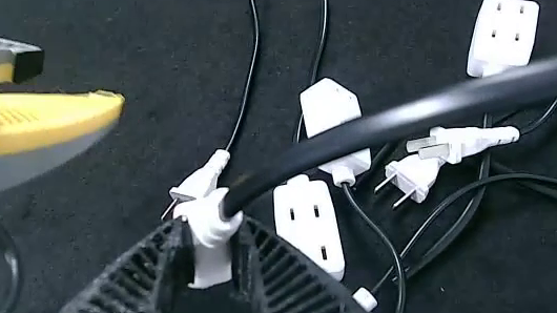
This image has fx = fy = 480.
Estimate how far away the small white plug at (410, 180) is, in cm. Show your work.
Physical size ≈ 2.3 cm
Edges: (386, 168), (429, 189)
Size in the image = sqrt((429 - 386)^2 + (189 - 168)^2) = 48 px
Distance = focal length * physical size / size in the image = 480 * 2.3 / 48 = 23.0 cm
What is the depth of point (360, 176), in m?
0.25
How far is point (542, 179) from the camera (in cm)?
23.0
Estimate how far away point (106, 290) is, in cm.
10.0
